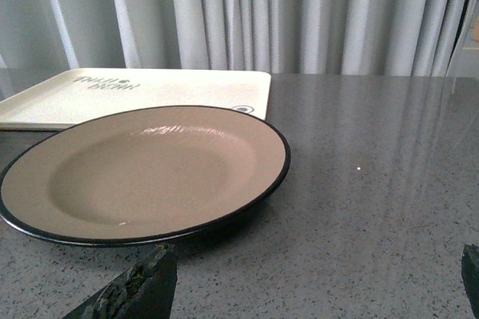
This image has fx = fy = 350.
1. Give the horizontal offset in the image from the fingertips to the plate @ (148, 175). In centimetres, please.
13.5 to the left
2. would 50 centimeters of forward travel leave the gripper short of the plate @ (148, 175)
no
